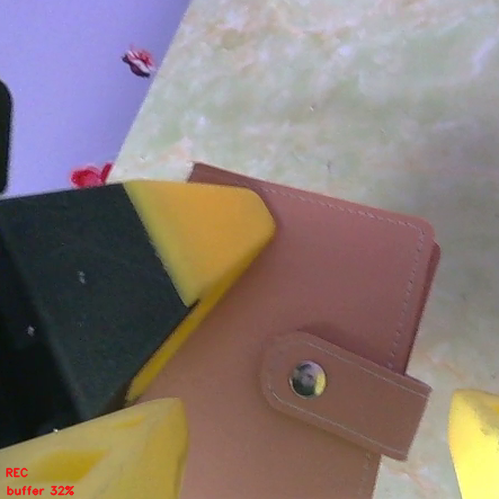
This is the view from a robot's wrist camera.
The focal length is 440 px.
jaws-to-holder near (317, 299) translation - Right: 1 mm, then up: 6 mm, then forward: 37 mm
